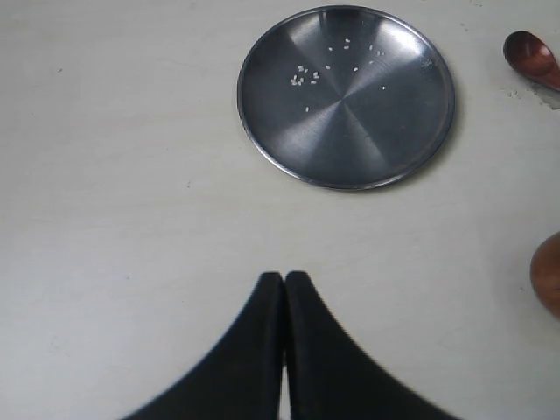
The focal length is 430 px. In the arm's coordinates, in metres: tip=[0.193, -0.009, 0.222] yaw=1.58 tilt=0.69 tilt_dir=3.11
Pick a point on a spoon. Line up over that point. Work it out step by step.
Spoon: at (529, 57)
Where the gripper would land: (269, 326)
Gap right in the image ≈ 0.255 m
Gap up in the image ≈ 0.256 m
Image right, in the arm's axes = (cos(yaw), sin(yaw)) = (cos(1.58), sin(1.58)) = (-0.009, 1.000)
Image up, in the arm's axes = (-sin(yaw), cos(yaw)) = (-1.000, -0.009)
Move = gap right × image right + gap up × image up = 0.255 × (-0.009, 1.000) + 0.256 × (-1.000, -0.009) = (-0.258, 0.253) m
New position = tip + move = (0.193, -0.009) + (-0.258, 0.253) = (-0.065, 0.244) m
Distance to move = √((-0.258)² + 0.253²) = 0.361 m
Lined up before moving (within 0.02 m)? 0.361 ≥ 0.02, so no
